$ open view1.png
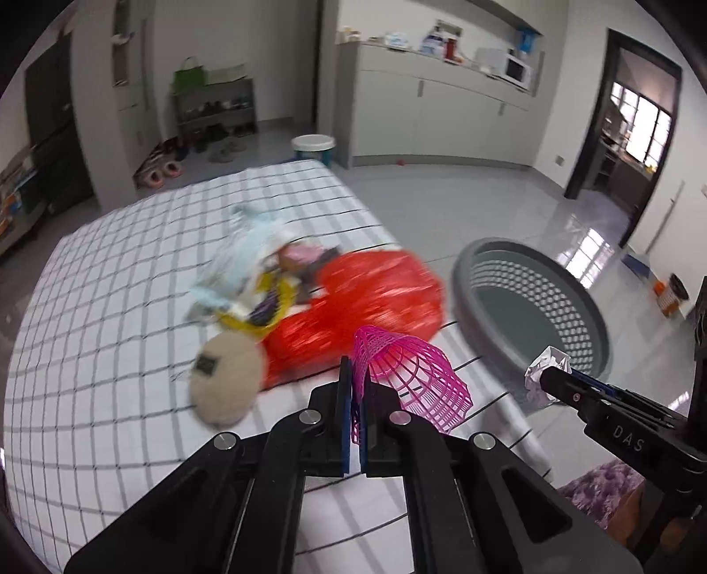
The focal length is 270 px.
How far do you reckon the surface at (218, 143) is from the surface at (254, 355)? It's about 261.9 cm.
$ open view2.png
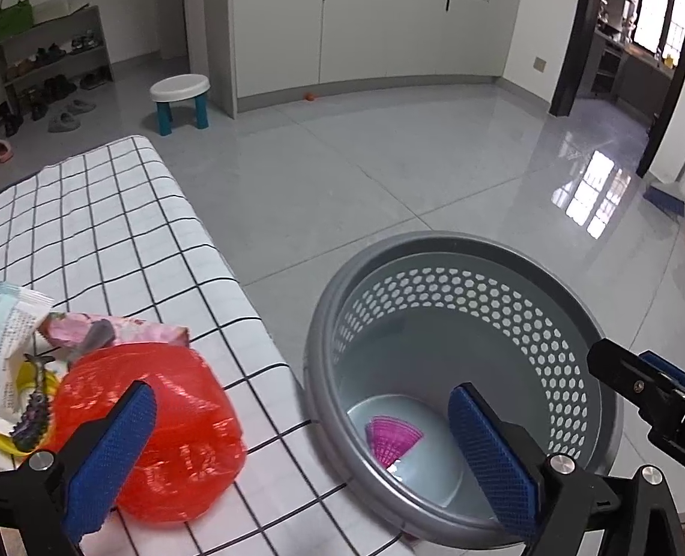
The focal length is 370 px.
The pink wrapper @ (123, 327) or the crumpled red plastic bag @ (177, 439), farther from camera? Looks like the pink wrapper.
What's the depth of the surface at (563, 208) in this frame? The camera is 126.4 cm from the surface at (563, 208).
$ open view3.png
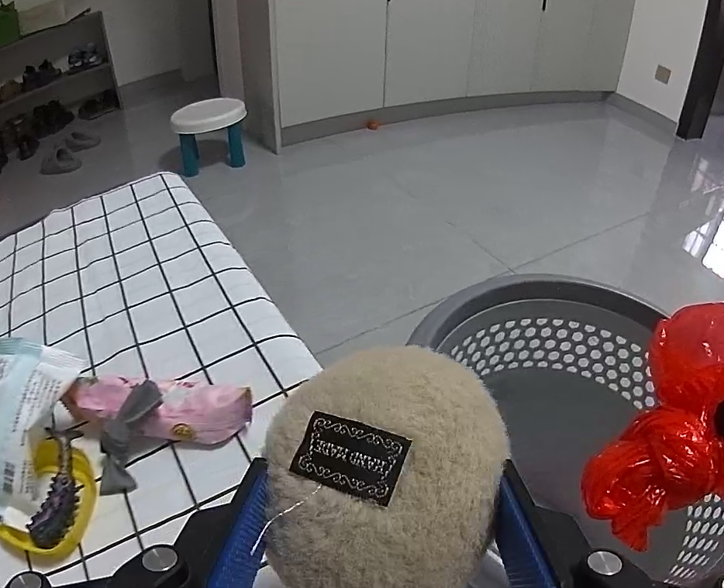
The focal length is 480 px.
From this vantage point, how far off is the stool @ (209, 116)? The stool @ (209, 116) sits about 139.8 cm away.
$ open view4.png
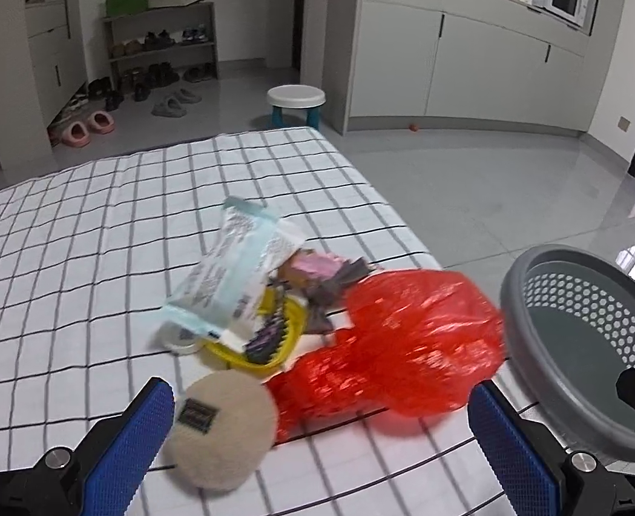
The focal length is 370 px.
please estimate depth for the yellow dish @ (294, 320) I'd say 28.1 cm.
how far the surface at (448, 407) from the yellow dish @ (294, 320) 13.2 cm or so.
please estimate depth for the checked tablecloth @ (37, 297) About 29.1 cm.
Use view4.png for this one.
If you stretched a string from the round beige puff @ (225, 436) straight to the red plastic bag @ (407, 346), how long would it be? It's about 11.4 cm.
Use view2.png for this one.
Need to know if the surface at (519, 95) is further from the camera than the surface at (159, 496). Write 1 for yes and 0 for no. 1
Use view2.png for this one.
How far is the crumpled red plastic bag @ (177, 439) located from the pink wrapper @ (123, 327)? Just about 11.7 cm.
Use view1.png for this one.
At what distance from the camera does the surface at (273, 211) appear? Looks like 39.4 cm.
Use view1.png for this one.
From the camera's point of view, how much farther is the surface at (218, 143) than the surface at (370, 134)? Looks like 58.1 cm.
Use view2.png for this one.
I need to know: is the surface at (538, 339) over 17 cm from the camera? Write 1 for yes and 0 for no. 1
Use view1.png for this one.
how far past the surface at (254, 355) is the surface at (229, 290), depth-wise About 4.1 cm.
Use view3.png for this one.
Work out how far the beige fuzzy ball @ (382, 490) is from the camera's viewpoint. I'd say 9.3 cm.
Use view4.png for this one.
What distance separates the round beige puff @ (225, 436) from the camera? Approximately 17.8 cm.
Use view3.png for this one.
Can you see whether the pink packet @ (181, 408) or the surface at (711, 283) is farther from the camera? The surface at (711, 283) is deeper.
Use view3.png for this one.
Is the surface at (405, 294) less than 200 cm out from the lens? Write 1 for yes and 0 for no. 1
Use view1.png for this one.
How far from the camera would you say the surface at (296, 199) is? 42.3 cm, roughly.
